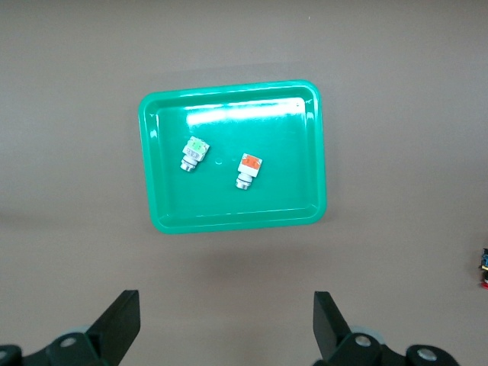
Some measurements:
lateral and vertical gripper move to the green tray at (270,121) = 5.5 centimetres right, 15.0 centimetres up
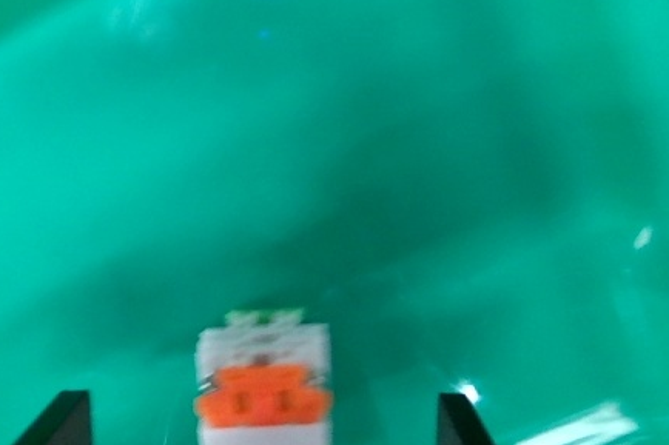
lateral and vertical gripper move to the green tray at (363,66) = 2.6 centimetres right, 9.3 centimetres up
